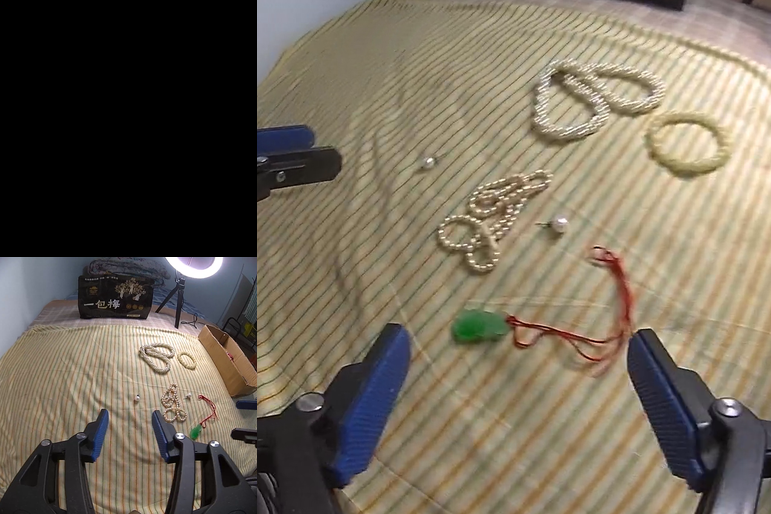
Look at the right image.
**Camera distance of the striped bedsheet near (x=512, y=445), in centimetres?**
16.7 centimetres from the camera.

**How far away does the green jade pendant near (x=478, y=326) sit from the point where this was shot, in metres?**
Maybe 0.195 metres.

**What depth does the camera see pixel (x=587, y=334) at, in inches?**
Roughly 7.3 inches from the viewpoint.

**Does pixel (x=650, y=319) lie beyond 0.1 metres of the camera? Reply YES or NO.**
YES.

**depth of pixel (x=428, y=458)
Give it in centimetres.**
16.9 centimetres or so.

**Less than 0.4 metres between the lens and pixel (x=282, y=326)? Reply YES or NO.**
YES.

